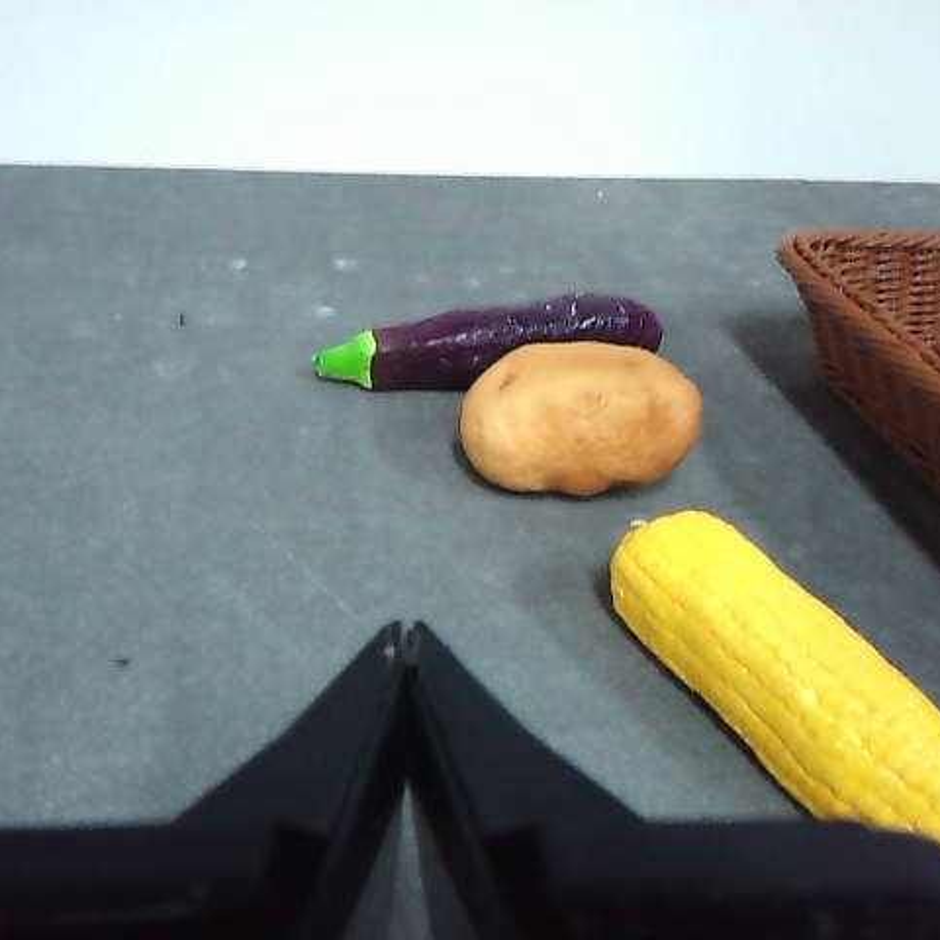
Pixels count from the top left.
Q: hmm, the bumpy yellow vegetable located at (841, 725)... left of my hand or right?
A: right
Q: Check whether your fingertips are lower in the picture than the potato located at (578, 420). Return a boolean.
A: true
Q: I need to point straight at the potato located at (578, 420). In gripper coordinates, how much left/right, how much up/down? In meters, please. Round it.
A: 0.07 meters to the right, 0.03 meters down
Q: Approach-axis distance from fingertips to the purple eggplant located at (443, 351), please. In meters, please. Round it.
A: 0.29 meters
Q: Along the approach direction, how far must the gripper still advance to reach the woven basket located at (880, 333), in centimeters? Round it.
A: 24 centimeters
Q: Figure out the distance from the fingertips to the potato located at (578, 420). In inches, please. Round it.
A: 8 inches
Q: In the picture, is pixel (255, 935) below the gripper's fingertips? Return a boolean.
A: true
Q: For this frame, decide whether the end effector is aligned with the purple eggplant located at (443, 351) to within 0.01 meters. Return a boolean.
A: false
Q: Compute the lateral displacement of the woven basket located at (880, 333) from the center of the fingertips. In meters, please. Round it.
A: 0.19 meters to the right
